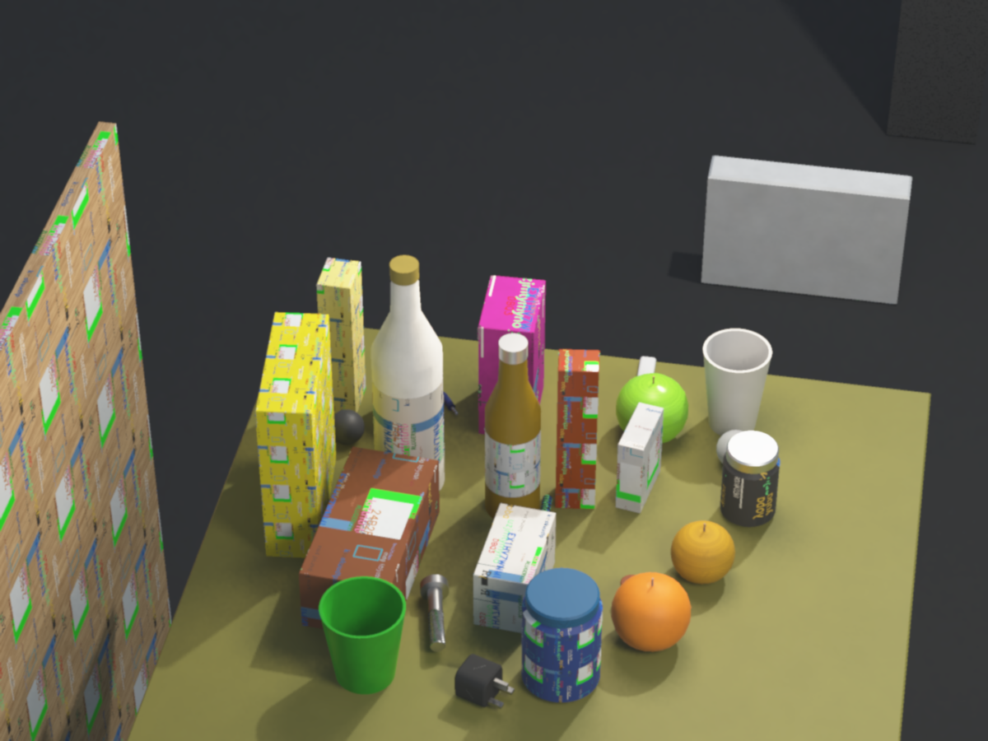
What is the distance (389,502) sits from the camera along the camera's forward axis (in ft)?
9.28

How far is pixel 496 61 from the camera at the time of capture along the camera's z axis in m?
4.95

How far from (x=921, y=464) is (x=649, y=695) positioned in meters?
0.47

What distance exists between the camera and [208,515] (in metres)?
4.01

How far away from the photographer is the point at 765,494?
287.5 centimetres

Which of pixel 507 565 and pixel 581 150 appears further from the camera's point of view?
pixel 581 150

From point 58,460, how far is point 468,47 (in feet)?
7.09

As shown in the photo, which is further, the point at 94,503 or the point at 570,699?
the point at 94,503

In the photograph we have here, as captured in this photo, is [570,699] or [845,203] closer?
[570,699]

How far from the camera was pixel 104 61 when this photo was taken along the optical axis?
16.233ft

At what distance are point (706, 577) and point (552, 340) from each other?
5.073 feet

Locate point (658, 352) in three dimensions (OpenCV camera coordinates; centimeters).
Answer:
(26.4, -2.8, 430.6)

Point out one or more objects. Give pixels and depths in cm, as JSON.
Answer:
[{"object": "bolt", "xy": [435, 598], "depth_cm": 279.5}, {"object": "charger", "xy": [481, 682], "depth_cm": 268.6}]

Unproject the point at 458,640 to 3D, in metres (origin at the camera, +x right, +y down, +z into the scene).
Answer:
(-0.037, 0.280, 2.779)

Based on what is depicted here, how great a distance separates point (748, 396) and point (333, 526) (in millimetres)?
501

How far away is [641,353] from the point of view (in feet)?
14.12

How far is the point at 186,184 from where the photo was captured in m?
4.65

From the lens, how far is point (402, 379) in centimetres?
282.6
